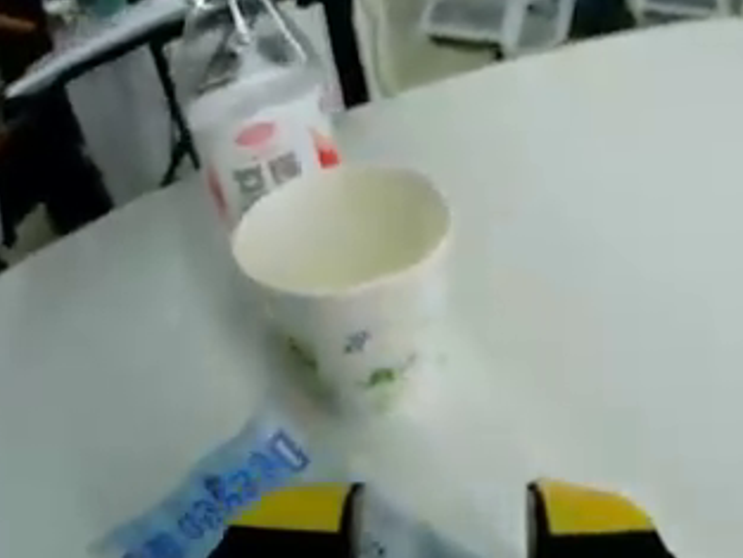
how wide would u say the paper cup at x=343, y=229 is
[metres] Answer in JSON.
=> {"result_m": 0.061}
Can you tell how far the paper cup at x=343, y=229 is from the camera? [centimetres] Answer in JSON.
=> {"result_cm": 17.7}
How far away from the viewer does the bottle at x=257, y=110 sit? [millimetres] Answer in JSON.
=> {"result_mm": 163}
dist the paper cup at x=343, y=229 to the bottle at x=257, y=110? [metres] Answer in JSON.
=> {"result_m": 0.052}
